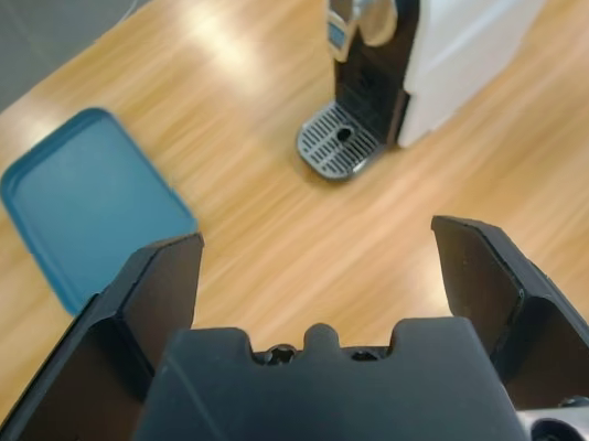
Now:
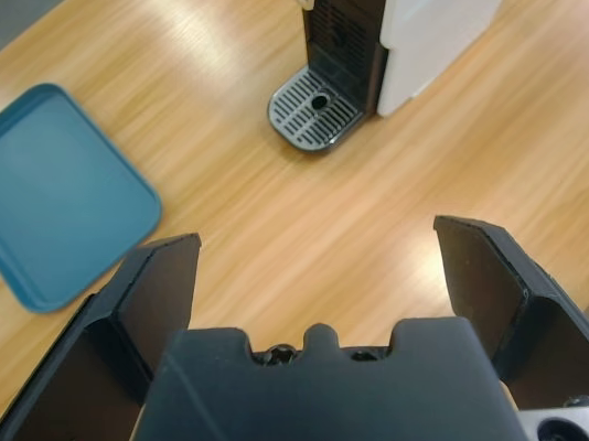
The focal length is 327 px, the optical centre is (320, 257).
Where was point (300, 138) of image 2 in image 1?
[325, 166]
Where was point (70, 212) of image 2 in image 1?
[113, 226]
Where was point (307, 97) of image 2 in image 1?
[333, 129]
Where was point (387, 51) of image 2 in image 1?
[409, 94]
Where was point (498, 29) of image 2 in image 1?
[516, 67]
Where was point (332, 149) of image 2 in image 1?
[354, 177]
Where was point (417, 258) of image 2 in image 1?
[432, 282]
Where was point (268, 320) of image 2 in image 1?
[289, 334]
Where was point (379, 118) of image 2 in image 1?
[399, 149]
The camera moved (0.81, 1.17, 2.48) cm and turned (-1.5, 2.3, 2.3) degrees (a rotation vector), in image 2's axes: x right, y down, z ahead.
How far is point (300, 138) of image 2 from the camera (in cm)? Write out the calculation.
In image 1: (325, 166)
Lens distortion: small
Corrected for the turn = (325, 166) rotated by (1.5, -2.3, -2.3) degrees = (308, 157)
Parallax in y = 157 − 138 = 19 px
Pixels from centre = 157 − 257 = -100 px
Depth = (focal length × move down − pixels from centre × move ahead) / parallax = (327 × 1.17 − (-100) × 2.48) / 19 = (382.59 − (-248)) / 19 = 630.59 / 19 = 33.2 cm
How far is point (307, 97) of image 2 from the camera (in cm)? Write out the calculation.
In image 1: (333, 129)
Lens distortion: small
Corrected for the turn = (333, 129) rotated by (1.5, -2.3, -2.3) degrees = (315, 119)
Parallax in y = 119 − 97 = 22 px
Pixels from centre = 119 − 257 = -138 px
Depth = (focal length × move down − pixels from centre × move ahead) / parallax = (327 × 1.17 − (-138) × 2.48) / 22 = (382.59 − (-342.24)) / 22 = 724.83 / 22 = 32.9 cm
